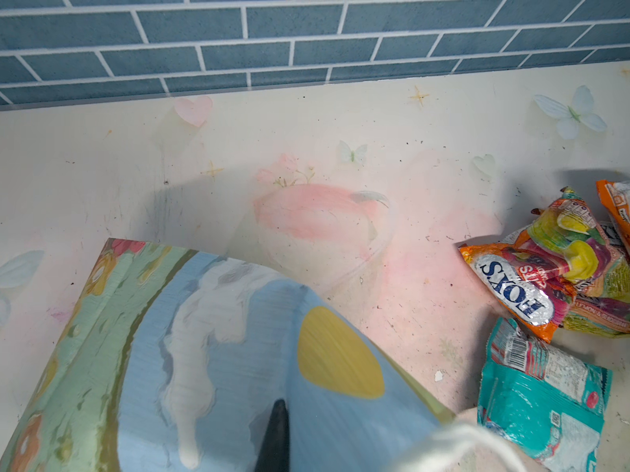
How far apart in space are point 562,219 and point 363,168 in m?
0.23

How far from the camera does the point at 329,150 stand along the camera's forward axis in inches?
15.34

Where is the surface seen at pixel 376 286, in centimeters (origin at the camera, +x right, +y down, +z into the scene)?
(7.5, 6.2, 34.0)

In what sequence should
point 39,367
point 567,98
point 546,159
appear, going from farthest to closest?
point 567,98 → point 546,159 → point 39,367

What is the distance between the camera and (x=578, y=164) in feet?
1.49

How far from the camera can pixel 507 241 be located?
0.38 meters

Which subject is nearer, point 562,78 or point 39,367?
point 39,367

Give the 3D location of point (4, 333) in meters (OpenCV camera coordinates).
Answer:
(-0.345, 0.100, 0.251)

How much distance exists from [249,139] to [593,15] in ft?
1.75

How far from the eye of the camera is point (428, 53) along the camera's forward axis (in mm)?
453

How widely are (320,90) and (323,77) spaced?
40mm

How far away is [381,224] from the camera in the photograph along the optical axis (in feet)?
1.21

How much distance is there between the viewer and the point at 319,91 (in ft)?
1.37

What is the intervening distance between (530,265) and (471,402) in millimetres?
160

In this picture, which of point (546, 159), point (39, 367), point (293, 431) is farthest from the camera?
point (546, 159)

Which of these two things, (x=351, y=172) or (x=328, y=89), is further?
(x=328, y=89)

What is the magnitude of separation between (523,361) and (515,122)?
339mm

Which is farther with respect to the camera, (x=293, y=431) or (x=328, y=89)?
(x=328, y=89)

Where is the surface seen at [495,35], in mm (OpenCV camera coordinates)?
(263, -276, 452)

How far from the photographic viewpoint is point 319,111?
1.333ft

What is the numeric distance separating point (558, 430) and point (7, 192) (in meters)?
0.68

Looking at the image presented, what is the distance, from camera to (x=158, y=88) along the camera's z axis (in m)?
0.39

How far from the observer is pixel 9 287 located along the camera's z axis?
0.27m
